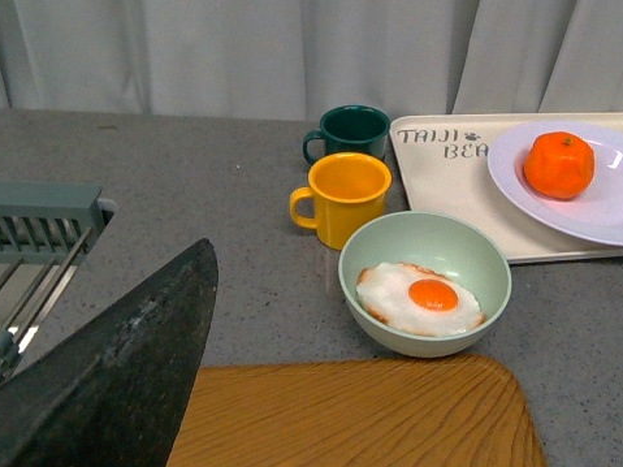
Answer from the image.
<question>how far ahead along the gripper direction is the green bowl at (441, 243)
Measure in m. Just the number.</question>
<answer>0.284</answer>
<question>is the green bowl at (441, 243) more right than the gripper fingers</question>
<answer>Yes.</answer>
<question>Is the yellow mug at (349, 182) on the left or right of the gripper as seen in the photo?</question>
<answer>left</answer>
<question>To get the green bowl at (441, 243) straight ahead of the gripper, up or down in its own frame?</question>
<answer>down</answer>
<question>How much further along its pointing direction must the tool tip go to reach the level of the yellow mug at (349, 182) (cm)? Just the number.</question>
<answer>35.5</answer>
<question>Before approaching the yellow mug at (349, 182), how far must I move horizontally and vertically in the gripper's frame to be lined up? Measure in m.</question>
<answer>left 0.041, down 0.205</answer>
